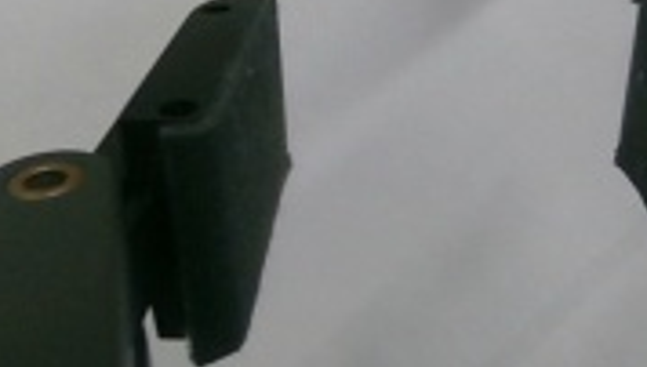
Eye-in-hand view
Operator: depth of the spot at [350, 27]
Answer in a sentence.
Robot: The spot at [350, 27] sits 19.9 centimeters from the camera.
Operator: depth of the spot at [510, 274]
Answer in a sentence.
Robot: The spot at [510, 274] sits 16.9 centimeters from the camera.
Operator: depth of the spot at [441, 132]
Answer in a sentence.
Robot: The spot at [441, 132] sits 18.5 centimeters from the camera.
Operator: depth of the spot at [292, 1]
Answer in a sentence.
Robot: The spot at [292, 1] sits 20.3 centimeters from the camera.
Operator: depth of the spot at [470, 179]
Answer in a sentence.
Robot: The spot at [470, 179] sits 18.0 centimeters from the camera.
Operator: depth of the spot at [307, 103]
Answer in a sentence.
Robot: The spot at [307, 103] sits 19.0 centimeters from the camera.
